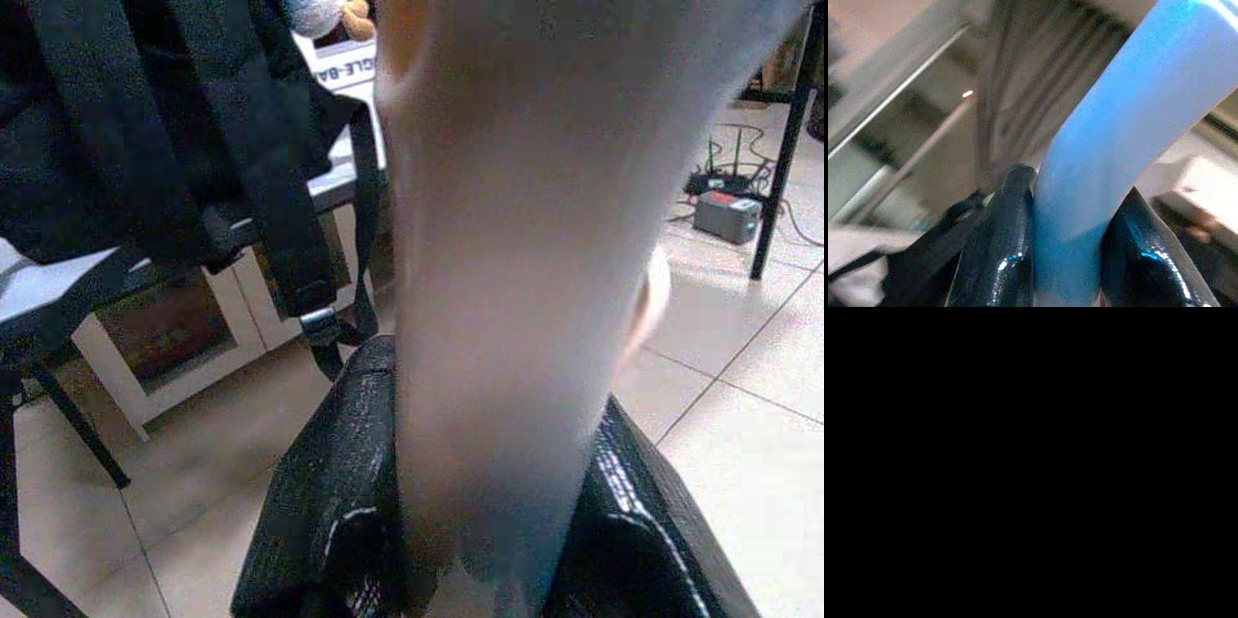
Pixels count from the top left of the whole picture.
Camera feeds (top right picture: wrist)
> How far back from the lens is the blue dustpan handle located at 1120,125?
Roughly 5.8 centimeters.
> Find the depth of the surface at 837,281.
48.1 centimeters.
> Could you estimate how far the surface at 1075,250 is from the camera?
It's about 6.7 centimeters away.
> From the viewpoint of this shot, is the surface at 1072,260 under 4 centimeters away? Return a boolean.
false
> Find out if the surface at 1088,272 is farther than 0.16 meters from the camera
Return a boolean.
false
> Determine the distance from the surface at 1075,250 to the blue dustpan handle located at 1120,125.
approx 3.2 centimeters
